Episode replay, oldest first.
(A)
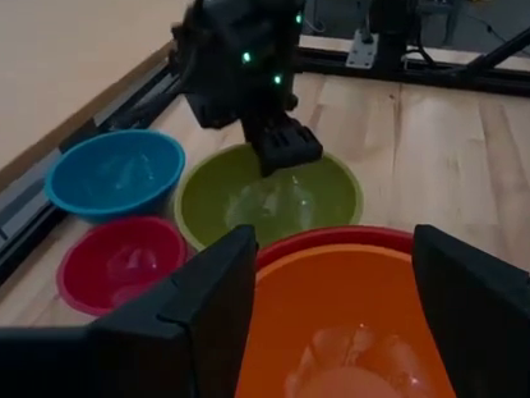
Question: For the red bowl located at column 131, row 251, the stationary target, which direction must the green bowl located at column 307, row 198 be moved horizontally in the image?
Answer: left

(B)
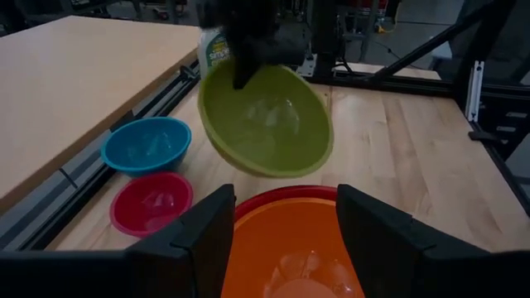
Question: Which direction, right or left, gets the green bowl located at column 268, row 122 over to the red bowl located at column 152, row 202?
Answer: left

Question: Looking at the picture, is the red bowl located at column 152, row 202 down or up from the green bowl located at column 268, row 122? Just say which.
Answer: down

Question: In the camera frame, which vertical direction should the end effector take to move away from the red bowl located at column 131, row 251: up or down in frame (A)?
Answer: up

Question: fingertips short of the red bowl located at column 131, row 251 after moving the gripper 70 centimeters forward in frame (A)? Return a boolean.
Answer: False

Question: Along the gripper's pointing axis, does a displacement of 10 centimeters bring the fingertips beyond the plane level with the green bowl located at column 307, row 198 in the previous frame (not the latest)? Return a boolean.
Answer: False

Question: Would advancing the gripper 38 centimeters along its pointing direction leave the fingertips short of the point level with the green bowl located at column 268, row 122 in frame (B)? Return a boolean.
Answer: False

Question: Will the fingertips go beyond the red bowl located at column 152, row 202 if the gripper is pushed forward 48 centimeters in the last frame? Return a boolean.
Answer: True

